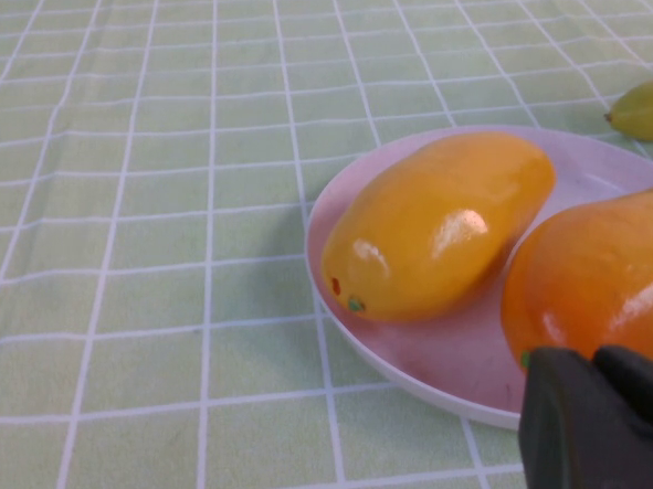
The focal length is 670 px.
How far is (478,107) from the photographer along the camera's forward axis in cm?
41.6

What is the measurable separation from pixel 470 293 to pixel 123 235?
173mm

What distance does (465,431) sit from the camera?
24.4cm

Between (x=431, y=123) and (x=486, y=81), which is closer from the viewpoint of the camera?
(x=431, y=123)

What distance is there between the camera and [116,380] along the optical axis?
26.3 centimetres

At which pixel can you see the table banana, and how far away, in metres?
(651,107), 0.364 metres

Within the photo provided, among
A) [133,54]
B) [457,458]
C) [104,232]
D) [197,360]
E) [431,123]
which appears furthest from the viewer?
[133,54]

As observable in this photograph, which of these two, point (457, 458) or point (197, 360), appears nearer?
point (457, 458)

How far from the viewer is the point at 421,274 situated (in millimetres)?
244

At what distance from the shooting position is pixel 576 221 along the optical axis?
0.239 m

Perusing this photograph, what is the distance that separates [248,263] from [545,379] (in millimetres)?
225

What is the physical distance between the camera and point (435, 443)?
0.787 feet

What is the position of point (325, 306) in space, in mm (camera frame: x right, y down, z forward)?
(0, 25, 269)

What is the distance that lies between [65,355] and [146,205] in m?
0.100

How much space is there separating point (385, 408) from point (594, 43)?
0.348 meters

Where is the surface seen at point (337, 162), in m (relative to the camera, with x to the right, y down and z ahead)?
(0.006, -0.046, 0.375)

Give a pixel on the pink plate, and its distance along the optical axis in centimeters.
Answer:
(417, 362), 26.4 centimeters

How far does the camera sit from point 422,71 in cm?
45.3

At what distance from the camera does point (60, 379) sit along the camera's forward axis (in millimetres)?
264
